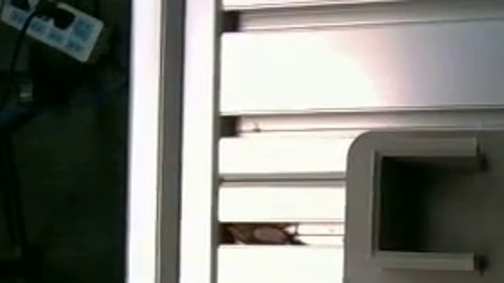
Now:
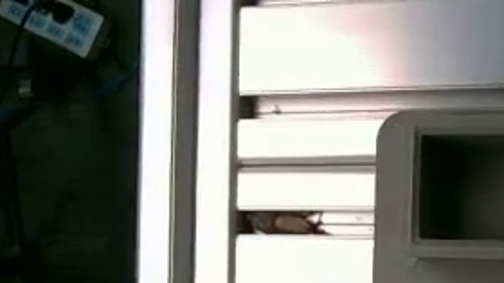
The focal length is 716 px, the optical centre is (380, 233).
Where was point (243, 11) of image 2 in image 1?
[225, 36]
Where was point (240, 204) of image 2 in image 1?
[221, 216]
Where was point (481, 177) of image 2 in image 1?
[442, 192]
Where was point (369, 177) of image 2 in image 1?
[340, 191]
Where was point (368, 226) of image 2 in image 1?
[339, 236]
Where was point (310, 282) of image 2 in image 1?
out of view
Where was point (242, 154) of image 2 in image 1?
[223, 169]
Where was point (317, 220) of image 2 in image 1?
[293, 231]
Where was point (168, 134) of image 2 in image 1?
[154, 151]
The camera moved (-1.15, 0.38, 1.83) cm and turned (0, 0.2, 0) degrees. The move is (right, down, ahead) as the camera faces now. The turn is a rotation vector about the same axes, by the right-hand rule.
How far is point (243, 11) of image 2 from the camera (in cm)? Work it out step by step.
In image 1: (225, 36)
Lens distortion: small
With the camera's turn undone = (225, 36) rotated by (0, -0.2, 0) degrees = (222, 36)
Shift in y = 36 − 11 = 25 px
Pixels from centre = 36 − 233 = -197 px
Depth = (focal length × move down − pixels from centre × move ahead) / shift = (716 × 0.38 − (-197) × 1.83) / 25 = (272.08 − (-360.51)) / 25 = 632.59 / 25 = 25.3 cm
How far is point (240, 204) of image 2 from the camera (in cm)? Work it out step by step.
In image 1: (221, 216)
Lens distortion: small
With the camera's turn undone = (221, 216) rotated by (0, -0.2, 0) degrees = (218, 216)
Shift in x = 218 − 240 = -22 px
Pixels from centre = 218 − 380 = -162 px
Depth = (focal length × move right − pixels from centre × move ahead) / shift = (716 × (-1.15) − (-162) × 1.83) / (-22) = (-823.4 − (-296.46)) / (-22) = -526.94 / (-22) = 24.0 cm
